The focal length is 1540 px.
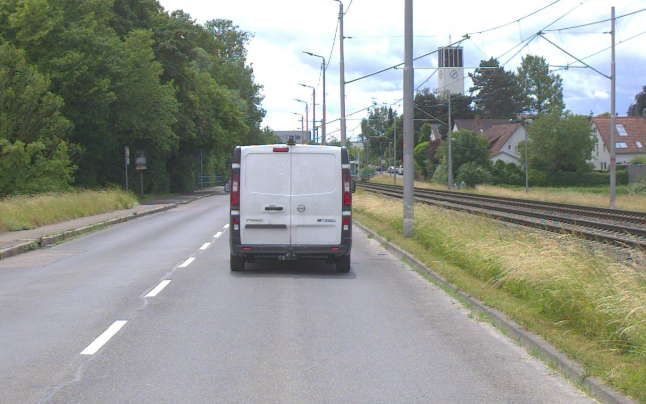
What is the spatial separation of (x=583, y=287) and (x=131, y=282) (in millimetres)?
9207

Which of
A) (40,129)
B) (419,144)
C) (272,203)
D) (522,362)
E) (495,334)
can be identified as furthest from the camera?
(40,129)

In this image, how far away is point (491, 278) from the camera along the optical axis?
21359 millimetres

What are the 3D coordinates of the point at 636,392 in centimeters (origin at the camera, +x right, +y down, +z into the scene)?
(206, 124, 1012)

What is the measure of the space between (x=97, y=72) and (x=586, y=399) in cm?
6947

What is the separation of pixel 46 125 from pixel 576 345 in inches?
2536

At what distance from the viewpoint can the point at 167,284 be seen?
20864 millimetres

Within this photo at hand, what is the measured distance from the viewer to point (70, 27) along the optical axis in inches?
3134

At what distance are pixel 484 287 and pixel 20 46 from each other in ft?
188

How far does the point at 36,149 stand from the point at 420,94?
41582 mm

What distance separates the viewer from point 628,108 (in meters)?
65.6

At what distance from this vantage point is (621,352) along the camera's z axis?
12.7m

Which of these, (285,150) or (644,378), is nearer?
(644,378)

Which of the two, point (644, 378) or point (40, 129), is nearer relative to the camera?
point (644, 378)

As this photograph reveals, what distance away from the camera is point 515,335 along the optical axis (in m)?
14.7

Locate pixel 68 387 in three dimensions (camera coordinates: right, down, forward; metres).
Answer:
(-1.80, 1.30, 10.86)

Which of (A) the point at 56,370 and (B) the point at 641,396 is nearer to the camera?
(B) the point at 641,396

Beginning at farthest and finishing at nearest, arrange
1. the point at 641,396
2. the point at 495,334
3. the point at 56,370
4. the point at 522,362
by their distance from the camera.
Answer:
the point at 495,334 > the point at 522,362 > the point at 56,370 > the point at 641,396

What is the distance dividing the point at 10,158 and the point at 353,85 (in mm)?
16907

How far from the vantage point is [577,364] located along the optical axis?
11986 millimetres

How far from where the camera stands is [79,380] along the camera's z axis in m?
11.2

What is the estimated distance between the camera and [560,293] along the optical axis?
47.5ft

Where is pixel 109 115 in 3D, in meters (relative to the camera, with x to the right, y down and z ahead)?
(-11.07, -4.48, 79.71)
